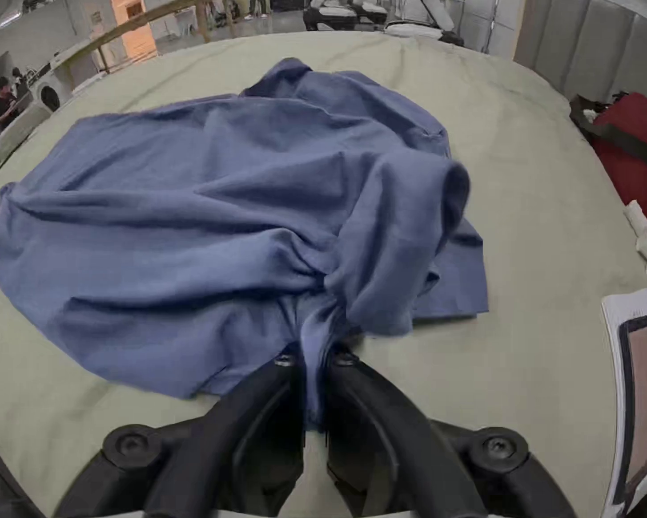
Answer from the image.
Work out how much farther the spot at (161, 51) lies from the camera than the spot at (228, 210) does.
A. 72 centimetres
B. 34 centimetres
C. 153 centimetres
D. 326 centimetres
D
If you measured straight from the spot at (161, 51) to the spot at (132, 162) with a ruler, what would you get?
A. 634 centimetres
B. 374 centimetres
A
Give me the range from the camera to the spot at (174, 270).
A. 4 centimetres
B. 2 centimetres
C. 7 centimetres
D. 13 centimetres
D
What depth does the camera see the spot at (309, 182) at?
A. 14 centimetres
B. 53 centimetres
C. 28 centimetres
D. 7 centimetres
A
What distance separates the spot at (231, 160) from the camera?
A. 13 centimetres
B. 25 centimetres
C. 18 centimetres
C
